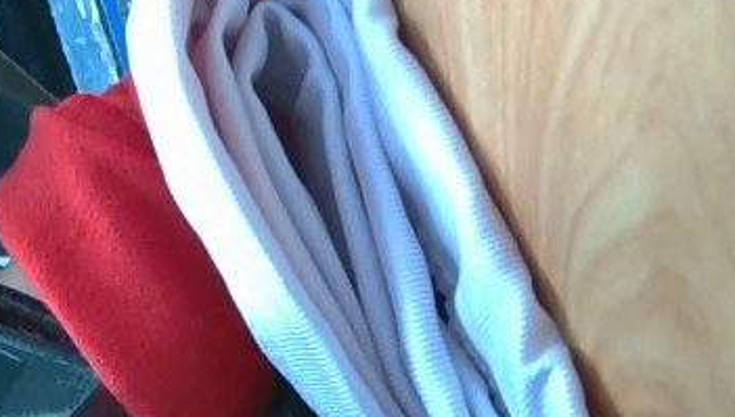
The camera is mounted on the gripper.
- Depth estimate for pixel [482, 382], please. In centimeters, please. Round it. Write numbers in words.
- ten centimetres
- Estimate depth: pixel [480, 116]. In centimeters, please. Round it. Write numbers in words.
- ten centimetres
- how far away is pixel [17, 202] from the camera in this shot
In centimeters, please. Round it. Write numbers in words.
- eleven centimetres
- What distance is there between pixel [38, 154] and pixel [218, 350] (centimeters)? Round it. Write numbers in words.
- four centimetres
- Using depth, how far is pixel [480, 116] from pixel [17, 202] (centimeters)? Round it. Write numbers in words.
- six centimetres
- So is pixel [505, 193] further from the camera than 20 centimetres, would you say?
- no
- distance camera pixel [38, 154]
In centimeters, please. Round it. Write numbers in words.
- eleven centimetres
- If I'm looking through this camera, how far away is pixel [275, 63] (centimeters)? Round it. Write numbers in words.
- twelve centimetres
